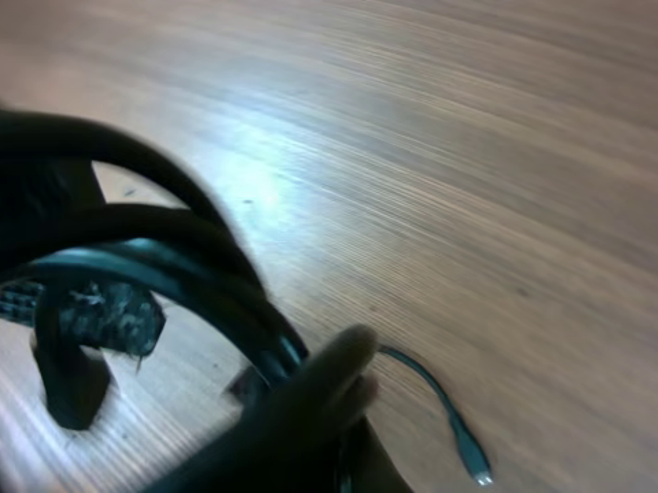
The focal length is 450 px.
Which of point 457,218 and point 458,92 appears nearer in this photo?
point 457,218

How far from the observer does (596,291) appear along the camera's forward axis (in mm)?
302

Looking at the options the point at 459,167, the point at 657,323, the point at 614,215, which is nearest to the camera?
the point at 657,323

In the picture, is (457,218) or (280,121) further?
(280,121)

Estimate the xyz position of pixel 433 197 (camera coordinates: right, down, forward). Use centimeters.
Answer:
(8.2, -3.8, 34.9)

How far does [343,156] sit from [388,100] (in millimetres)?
62

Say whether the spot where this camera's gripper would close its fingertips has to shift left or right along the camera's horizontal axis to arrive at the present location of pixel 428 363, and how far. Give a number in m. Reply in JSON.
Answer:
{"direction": "right", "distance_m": 0.074}

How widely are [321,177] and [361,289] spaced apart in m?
0.104

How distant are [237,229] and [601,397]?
0.983 ft

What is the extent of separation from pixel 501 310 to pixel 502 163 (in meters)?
0.111

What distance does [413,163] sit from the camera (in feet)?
1.183

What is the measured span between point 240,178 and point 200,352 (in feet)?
0.520

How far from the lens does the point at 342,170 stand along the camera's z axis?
37.8 centimetres

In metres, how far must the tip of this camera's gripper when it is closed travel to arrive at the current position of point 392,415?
0.248

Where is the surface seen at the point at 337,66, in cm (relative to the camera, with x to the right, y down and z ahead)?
(0.8, -16.4, 40.3)

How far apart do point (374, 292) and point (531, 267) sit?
0.372 ft

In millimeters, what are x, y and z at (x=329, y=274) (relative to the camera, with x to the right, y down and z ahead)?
(0, 23, 360)

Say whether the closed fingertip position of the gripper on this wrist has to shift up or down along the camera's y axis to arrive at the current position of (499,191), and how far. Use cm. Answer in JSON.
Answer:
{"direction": "up", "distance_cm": 7.6}

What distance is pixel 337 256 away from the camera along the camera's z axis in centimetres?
36.1

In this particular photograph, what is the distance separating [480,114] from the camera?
354 mm

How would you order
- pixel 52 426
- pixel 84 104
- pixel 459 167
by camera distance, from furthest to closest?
1. pixel 84 104
2. pixel 52 426
3. pixel 459 167

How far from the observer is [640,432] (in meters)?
0.278

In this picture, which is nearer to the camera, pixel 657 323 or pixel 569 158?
pixel 657 323

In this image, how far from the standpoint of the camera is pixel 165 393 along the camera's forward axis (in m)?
0.379

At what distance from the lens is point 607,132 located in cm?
32.3

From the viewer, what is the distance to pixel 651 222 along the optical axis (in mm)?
302

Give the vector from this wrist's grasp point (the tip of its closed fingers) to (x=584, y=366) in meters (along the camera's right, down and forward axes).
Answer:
(0.170, 0.044, 0.200)
